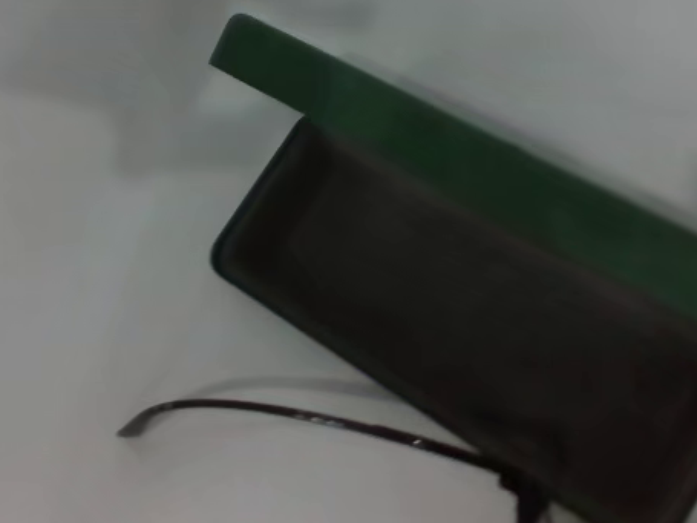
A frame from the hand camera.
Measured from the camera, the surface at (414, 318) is 27.3 cm away.
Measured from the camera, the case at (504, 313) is 26.6 cm away.
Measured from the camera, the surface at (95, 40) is 33.6 cm away.
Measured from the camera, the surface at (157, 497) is 28.8 cm away.
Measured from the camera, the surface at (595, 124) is 28.1 cm away.
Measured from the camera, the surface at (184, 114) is 31.8 cm away.
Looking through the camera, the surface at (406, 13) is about 30.7 cm away.
